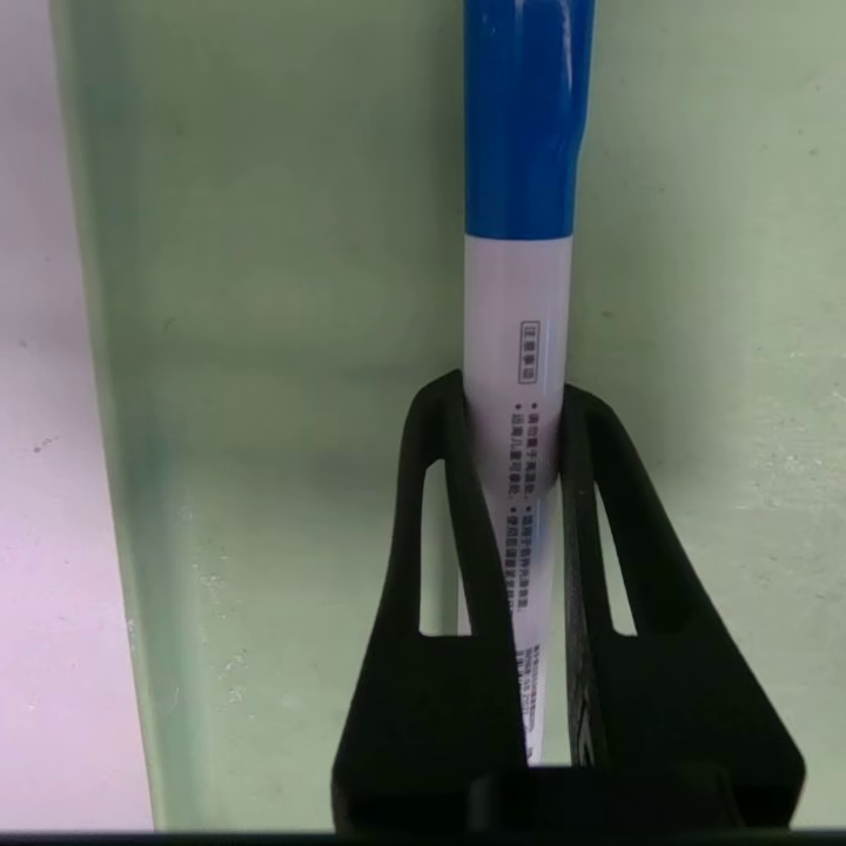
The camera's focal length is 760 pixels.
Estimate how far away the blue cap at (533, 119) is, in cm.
12.1
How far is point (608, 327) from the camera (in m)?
0.126
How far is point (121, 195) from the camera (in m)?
0.125
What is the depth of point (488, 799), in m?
0.078
